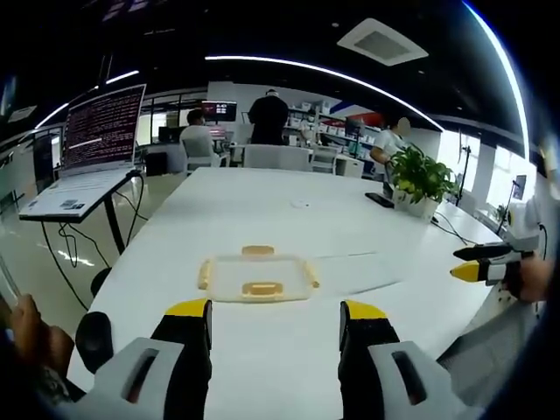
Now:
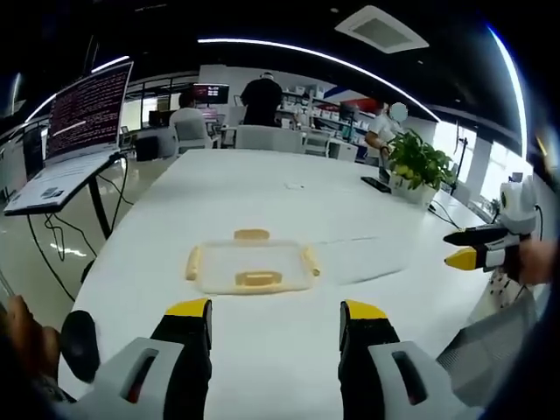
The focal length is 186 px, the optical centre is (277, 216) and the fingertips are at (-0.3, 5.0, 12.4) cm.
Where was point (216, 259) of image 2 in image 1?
[226, 271]
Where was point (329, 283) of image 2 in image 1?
[328, 293]
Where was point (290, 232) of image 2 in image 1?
[293, 247]
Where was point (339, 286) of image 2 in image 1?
[337, 296]
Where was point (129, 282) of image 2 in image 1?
[144, 290]
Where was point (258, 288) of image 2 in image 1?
[262, 297]
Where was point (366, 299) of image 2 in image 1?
[365, 300]
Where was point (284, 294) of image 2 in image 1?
[286, 303]
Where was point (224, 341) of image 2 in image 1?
[227, 345]
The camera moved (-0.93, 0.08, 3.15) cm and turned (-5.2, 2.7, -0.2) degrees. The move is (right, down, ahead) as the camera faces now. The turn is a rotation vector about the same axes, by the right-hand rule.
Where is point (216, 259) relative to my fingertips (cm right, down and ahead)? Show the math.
Same point in image 1: (226, 271)
Lens distortion: small
Corrected for the turn = (226, 271) rotated by (5.2, -2.7, 0.2) degrees = (218, 254)
Parallax in y = 254 - 259 = -5 px, too small to triangulate
Estimated depth ~ 28.1 cm
Right of the camera ~ -9.7 cm
Down from the camera ~ 6.9 cm
Offset = (right, down, depth) - fingertips = (-9.7, 6.9, 28.1) - (-0.3, 5.0, 12.4) = (-9.4, 1.9, 15.7) cm
Would closing now pinch that exact spot? no
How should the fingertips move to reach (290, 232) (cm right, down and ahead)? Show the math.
Same point in image 1: (293, 247)
Lens distortion: small
Corrected for the turn = (293, 247) rotated by (5.2, -2.7, 0.2) degrees = (284, 230)
Parallax in x = 284 - 290 = -6 px, too small to triangulate
Estimated depth ~ 37.7 cm
Right of the camera = (x - centre x) * depth / focal length = (290 - 277) * 37.7 / 186 = 2.6 cm
Down from the camera = (y - centre y) * depth / focal length = (232 - 216) * 37.7 / 186 = 3.2 cm
Offset = (right, down, depth) - fingertips = (2.6, 3.2, 37.7) - (-0.3, 5.0, 12.4) = (2.9, -1.8, 25.3) cm
Would closing now pinch that exact spot? no
